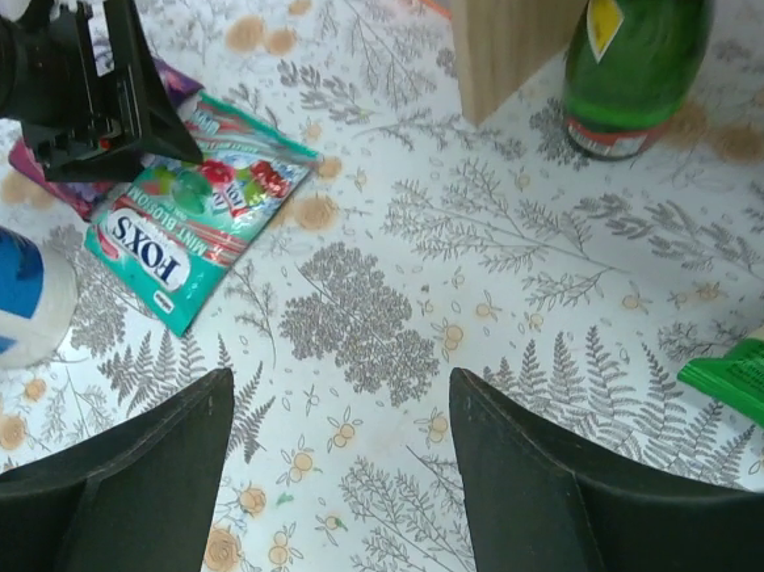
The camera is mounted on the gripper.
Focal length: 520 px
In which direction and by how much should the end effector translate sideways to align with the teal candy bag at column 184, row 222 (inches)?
Close to 5.0 in to the left.
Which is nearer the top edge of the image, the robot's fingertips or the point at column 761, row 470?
The robot's fingertips are nearer the top of the image than the point at column 761, row 470.
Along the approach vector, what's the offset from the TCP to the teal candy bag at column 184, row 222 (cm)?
It's 23.5 cm.
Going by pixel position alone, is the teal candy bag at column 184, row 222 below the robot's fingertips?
No.
